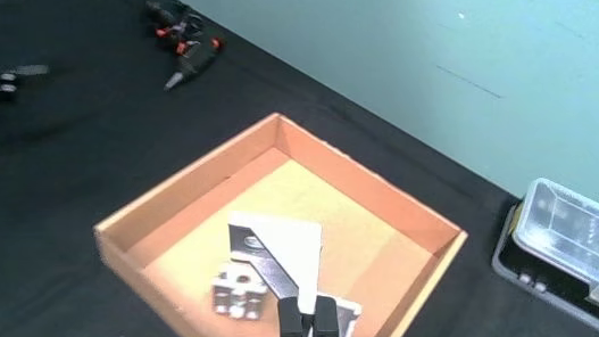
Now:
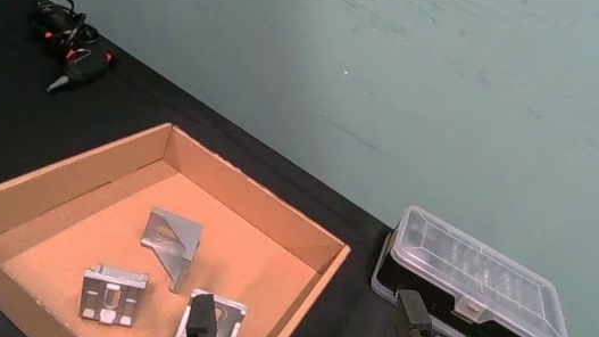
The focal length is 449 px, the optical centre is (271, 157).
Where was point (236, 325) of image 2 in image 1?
[351, 322]
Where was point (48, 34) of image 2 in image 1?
[160, 32]
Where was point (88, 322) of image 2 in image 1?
[220, 317]
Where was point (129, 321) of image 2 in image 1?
[255, 315]
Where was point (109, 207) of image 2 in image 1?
[230, 203]
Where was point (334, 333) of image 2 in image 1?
[452, 319]
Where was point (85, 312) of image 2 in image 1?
[218, 309]
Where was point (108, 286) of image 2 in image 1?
[233, 292]
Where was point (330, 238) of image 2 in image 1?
[444, 223]
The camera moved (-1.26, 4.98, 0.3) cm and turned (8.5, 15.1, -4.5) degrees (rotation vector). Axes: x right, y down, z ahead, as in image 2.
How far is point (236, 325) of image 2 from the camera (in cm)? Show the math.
In image 1: (351, 322)
Lens distortion: small
Without the rotation = (351, 322) rotated by (-8.5, -15.1, 4.5) degrees = (216, 402)
Parallax in y = 402 - 325 = 77 px
Pixels from centre = 402 - 157 = 245 px
Depth = (focal length * move down - pixels from centre * move ahead) / parallax = (449 * 4.98 - 245 * 0.3) / 77 = (2236.02 - 73.5) / 77 = 2162.52 / 77 = 28.1 cm
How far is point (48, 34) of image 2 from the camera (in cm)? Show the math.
In image 1: (160, 32)
Lens distortion: small
Without the rotation = (160, 32) rotated by (-8.5, -15.1, 4.5) degrees = (37, 79)
Parallax in y = 79 - 34 = 45 px
Pixels from centre = 79 - 157 = -78 px
Depth = (focal length * move down - pixels from centre * move ahead) / parallax = (449 * 4.98 - (-78) * 0.3) / 45 = (2236.02 - (-23.4)) / 45 = 2259.42 / 45 = 50.2 cm
